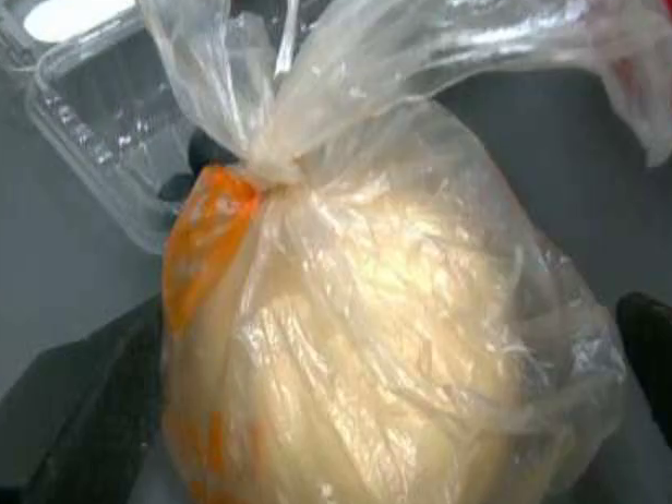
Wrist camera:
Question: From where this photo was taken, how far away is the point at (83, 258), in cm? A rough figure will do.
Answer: 17 centimetres or so.

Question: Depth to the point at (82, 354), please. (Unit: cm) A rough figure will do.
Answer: Roughly 9 centimetres from the viewpoint.

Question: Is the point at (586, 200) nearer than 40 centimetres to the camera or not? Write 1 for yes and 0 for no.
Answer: 1

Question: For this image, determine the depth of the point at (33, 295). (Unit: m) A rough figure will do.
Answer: It's about 0.16 metres away.

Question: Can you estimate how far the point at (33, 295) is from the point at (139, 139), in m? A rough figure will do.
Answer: My estimate is 0.05 metres.

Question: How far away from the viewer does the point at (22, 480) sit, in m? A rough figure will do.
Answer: 0.07 metres from the camera.

